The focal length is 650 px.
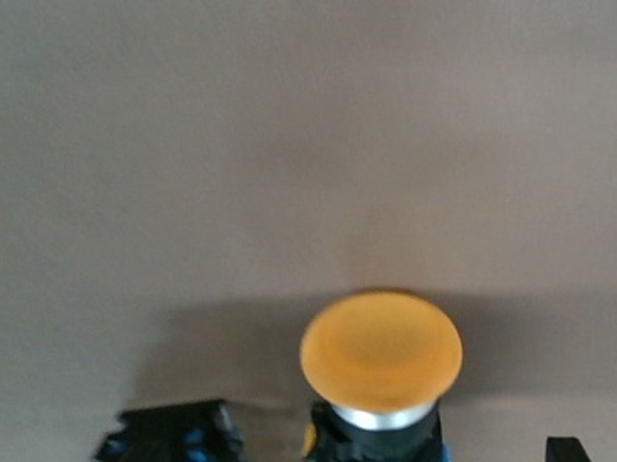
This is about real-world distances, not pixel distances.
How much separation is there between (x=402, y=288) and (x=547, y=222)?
41mm

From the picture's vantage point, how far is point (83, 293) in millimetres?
184

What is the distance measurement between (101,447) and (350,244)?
92mm

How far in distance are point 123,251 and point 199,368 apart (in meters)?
0.042

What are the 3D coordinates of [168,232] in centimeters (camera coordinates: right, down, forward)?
(-3.5, 0.0, 17.1)

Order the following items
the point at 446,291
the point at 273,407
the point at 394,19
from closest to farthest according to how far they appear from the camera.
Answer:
1. the point at 394,19
2. the point at 446,291
3. the point at 273,407

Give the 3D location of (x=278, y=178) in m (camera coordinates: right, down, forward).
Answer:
(-0.007, -0.013, 0.160)

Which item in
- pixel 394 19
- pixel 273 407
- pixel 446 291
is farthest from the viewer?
pixel 273 407

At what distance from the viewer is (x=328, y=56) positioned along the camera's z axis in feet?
0.470

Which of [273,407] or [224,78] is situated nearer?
[224,78]

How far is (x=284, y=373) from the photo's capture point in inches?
7.52

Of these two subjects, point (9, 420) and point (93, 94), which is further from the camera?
point (9, 420)

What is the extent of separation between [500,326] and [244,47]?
98 mm

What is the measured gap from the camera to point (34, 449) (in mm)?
216

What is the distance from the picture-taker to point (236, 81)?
14.9 cm

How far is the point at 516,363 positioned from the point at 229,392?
0.084 meters

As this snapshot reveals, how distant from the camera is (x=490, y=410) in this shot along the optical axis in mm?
189

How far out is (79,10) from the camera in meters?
0.146

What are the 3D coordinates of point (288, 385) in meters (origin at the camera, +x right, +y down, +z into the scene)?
(-0.005, 0.045, 0.193)

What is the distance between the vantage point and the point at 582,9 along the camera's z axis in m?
0.130

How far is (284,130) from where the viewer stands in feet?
0.503

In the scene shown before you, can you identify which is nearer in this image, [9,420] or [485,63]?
[485,63]

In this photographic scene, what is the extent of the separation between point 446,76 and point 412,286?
2.25 inches
